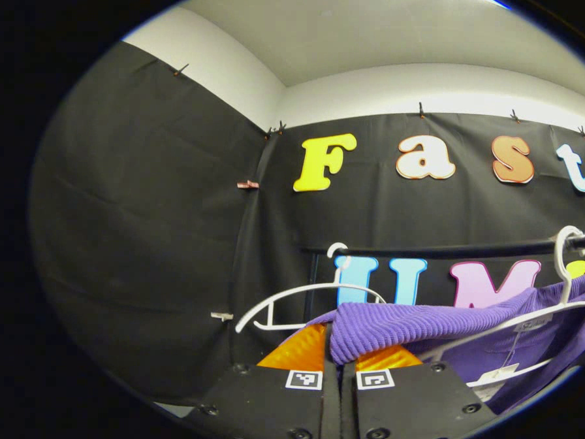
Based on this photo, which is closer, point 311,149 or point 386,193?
point 386,193

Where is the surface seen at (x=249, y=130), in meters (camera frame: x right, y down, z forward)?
(-0.273, -0.581, 1.106)

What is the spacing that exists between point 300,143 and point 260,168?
0.273 m

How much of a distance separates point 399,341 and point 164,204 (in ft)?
2.938

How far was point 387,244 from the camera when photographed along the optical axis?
2.096ft

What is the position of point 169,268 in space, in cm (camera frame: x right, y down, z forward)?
(-52.1, 22.0, 73.7)

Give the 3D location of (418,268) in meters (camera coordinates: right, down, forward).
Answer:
(0.391, 0.180, 0.554)

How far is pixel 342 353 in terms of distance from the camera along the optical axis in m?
0.080

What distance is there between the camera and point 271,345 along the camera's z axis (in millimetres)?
765

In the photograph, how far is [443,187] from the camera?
574 millimetres

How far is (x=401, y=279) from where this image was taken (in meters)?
0.576

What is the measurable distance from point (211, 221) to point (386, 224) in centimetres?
74.7

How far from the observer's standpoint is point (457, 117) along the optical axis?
1.958ft

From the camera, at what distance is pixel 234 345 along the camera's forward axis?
87.6 centimetres

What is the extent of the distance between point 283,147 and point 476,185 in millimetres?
967

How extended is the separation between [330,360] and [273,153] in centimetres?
117.5

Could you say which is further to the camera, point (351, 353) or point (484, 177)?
point (484, 177)

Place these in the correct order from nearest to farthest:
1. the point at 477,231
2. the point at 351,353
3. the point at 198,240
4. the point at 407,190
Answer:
the point at 351,353, the point at 477,231, the point at 407,190, the point at 198,240

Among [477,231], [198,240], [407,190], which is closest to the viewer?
[477,231]

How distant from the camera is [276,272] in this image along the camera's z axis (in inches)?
34.23

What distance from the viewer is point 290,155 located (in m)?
1.050

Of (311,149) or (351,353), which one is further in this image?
(311,149)

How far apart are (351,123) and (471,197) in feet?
2.234
